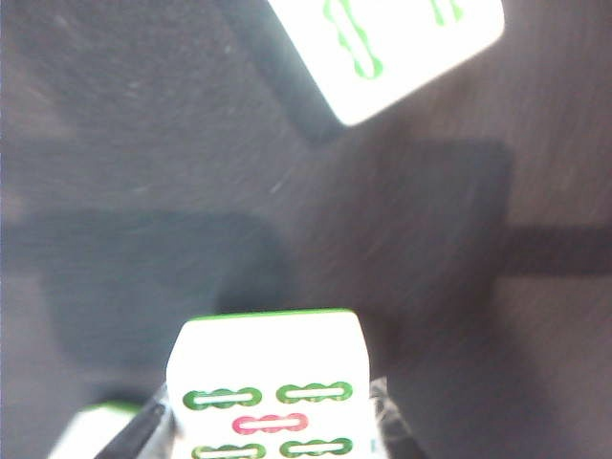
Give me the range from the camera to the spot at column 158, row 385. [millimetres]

126 mm

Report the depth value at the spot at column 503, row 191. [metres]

0.11 m

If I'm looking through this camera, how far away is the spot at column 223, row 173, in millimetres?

104 mm

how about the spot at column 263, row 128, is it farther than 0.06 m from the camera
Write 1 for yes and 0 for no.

1

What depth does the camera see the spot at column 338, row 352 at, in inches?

4 in

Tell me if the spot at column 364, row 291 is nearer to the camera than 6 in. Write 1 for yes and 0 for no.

1

